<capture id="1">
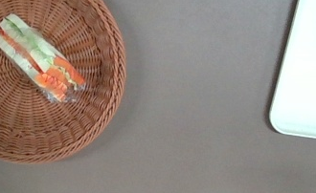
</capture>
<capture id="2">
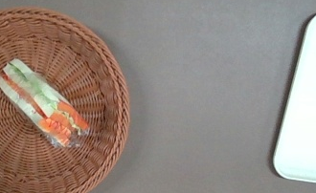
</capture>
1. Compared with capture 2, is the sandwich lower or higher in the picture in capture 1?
higher
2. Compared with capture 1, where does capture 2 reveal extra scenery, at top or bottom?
top
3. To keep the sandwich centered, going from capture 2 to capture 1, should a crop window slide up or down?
up
